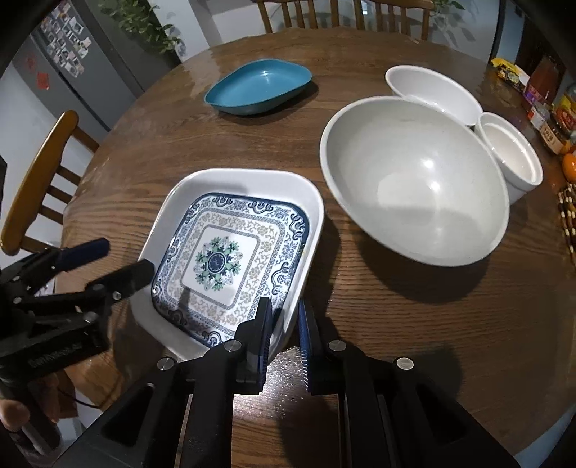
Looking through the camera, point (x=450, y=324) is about 124 millimeters away.
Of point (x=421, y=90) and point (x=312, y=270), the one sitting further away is point (x=421, y=90).
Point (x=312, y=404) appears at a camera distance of 124 millimeters.
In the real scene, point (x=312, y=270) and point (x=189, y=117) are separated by 284 millimeters, point to point.
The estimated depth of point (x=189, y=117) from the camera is 266 millimeters.
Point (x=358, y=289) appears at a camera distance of 148 millimeters.
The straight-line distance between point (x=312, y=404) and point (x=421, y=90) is 339 millimeters.
